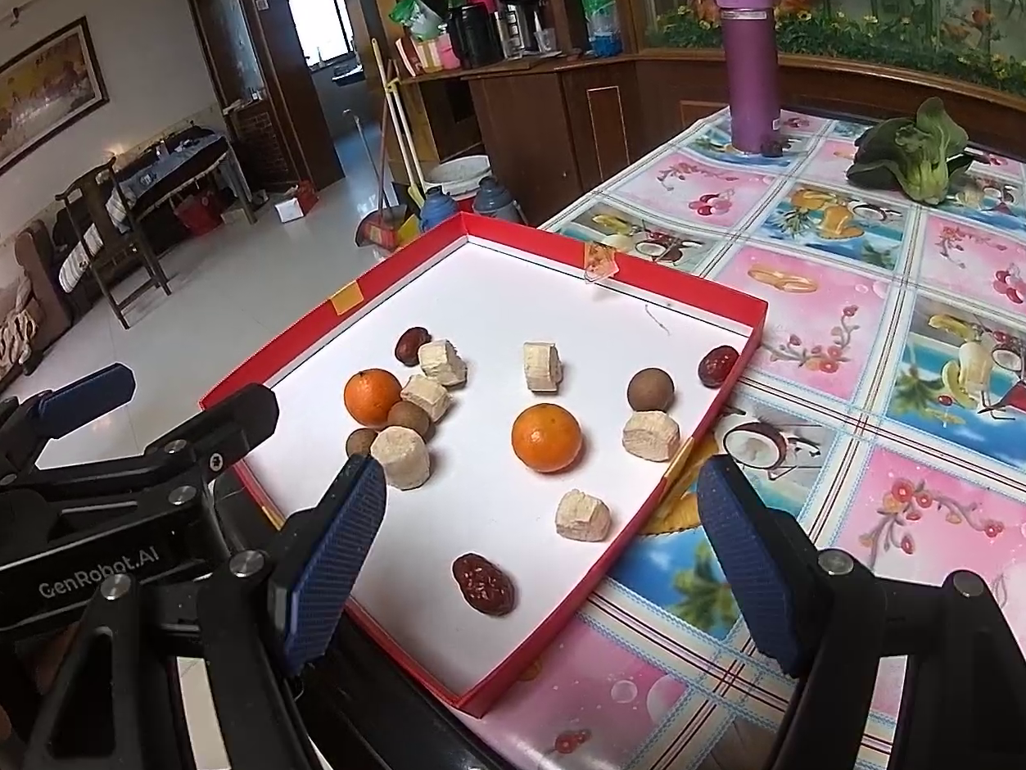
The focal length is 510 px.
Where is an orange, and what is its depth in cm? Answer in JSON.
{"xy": [544, 435], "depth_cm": 22.3}
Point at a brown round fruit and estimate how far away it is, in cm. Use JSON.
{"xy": [649, 387], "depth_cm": 24.7}
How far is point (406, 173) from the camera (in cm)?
216.2
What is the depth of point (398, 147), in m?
2.088
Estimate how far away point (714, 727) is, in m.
0.130
